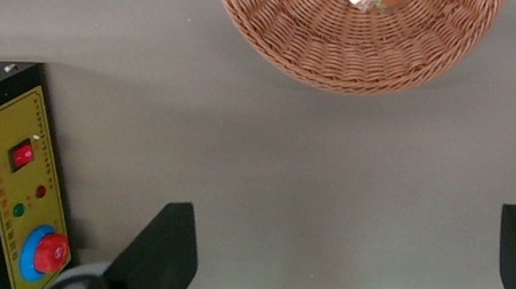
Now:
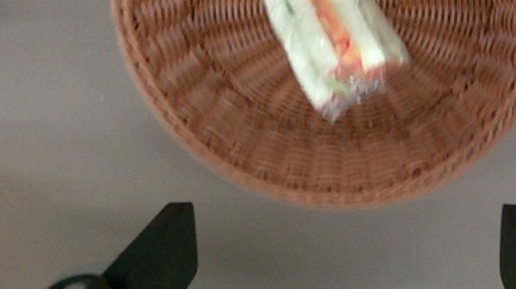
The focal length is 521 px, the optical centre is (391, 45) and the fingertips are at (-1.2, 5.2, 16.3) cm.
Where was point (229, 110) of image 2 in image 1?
[284, 25]
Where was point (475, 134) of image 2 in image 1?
[458, 41]
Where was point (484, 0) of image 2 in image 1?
out of view
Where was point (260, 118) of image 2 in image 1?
[305, 33]
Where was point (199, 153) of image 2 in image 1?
[264, 51]
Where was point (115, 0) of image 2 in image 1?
out of view
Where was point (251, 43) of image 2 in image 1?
out of view
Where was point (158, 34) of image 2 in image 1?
out of view
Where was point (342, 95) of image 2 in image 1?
out of view
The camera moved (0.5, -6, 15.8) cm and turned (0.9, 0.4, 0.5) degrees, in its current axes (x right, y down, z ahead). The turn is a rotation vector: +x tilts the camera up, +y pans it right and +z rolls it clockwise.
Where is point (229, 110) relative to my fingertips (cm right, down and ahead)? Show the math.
In image 1: (284, 25)
Lens distortion: small
Corrected for the turn = (284, 25) rotated by (-0.9, -0.4, -0.5) degrees = (280, 34)
Disparity in y = 34 − 110 = -76 px
Pixels from centre = 34 − 45 = -11 px
Depth = (focal length × move down − pixels from centre × move ahead) ÷ disparity = (521 × (-6) − (-11) × 15.8) ÷ (-76) = (-3126 − (-173.8)) ÷ (-76) = -2952.2 ÷ (-76) = 38.8 cm
Right of the camera = (x − centre x) × depth ÷ focal length = (229 − 391) × 38.8 ÷ 521 = -12.1 cm
Down from the camera = (y − centre y) × depth ÷ focal length = (110 − 45) × 38.8 ÷ 521 = 4.8 cm
From the fingertips = (right, down, depth) − fingertips = (-12.1, 4.8, 38.8) − (-1.2, 5.2, 16.3) = (-10.9, -0.4, 22.5) cm
Between the fingers? no
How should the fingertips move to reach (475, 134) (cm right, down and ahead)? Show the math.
In image 1: (458, 41)
Lens distortion: small
Corrected for the turn = (458, 41) rotated by (-0.9, -0.4, -0.5) degrees = (454, 49)
Disparity in y = 49 − 134 = -85 px
Pixels from centre = 49 − 45 = 4 px
Depth = (focal length × move down − pixels from centre × move ahead) ÷ disparity = (521 × (-6) − 4 × 15.8) ÷ (-85) = (-3126 − 63.2) ÷ (-85) = -3189.2 ÷ (-85) = 37.5 cm
Right of the camera = (x − centre x) × depth ÷ focal length = (475 − 391) × 37.5 ÷ 521 = 6.0 cm
Down from the camera = (y − centre y) × depth ÷ focal length = (134 − 45) × 37.5 ÷ 521 = 6.4 cm
From the fingertips = (right, down, depth) − fingertips = (6.0, 6.4, 37.5) − (-1.2, 5.2, 16.3) = (7.2, 1.2, 21.2) cm
Between the fingers? no
